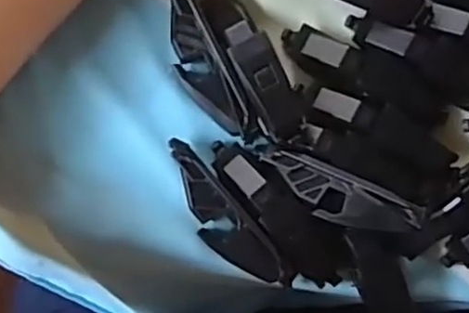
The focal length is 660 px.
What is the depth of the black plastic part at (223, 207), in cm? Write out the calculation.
Edges: (172, 139), (271, 284)
Real span ≈ 7.8 cm
Span in the image = √((271 − 172)² + (284 − 139)²) = 176 px
Depth = focal length × real span ÷ span in the image = 660 × 7.8 ÷ 176 = 29.2 cm
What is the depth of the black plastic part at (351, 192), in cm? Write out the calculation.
Edges: (262, 155), (420, 228)
Real span ≈ 7.4 cm
Span in the image = √((420 − 262)² + (228 − 155)²) = 174 px
Depth = focal length × real span ÷ span in the image = 660 × 7.4 ÷ 174 = 28.1 cm
